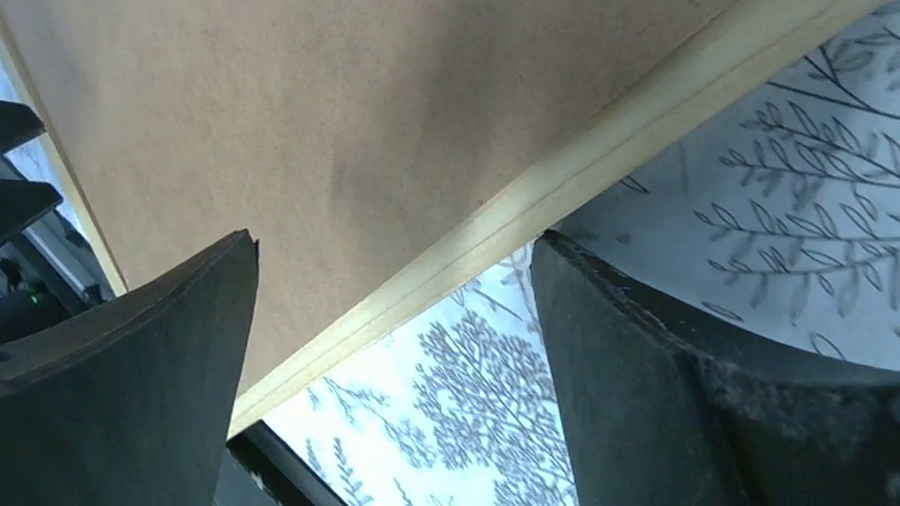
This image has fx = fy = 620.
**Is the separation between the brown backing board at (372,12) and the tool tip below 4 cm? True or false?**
false

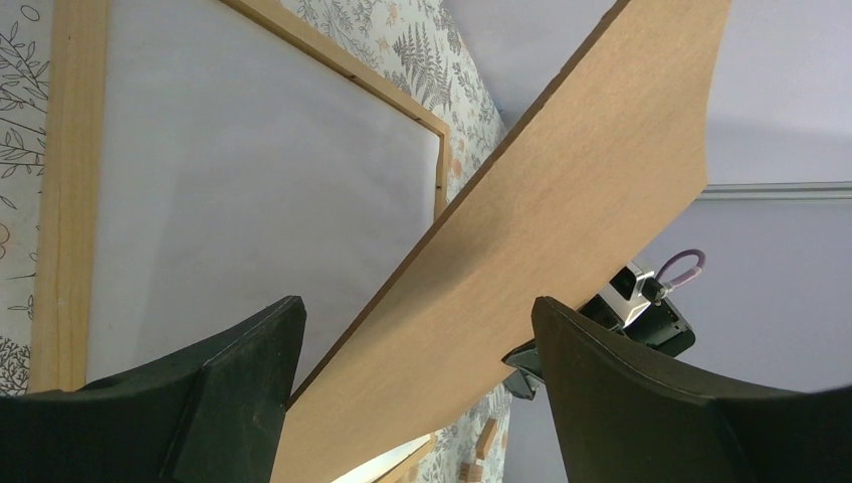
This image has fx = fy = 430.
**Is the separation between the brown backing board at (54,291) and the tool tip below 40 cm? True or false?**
true

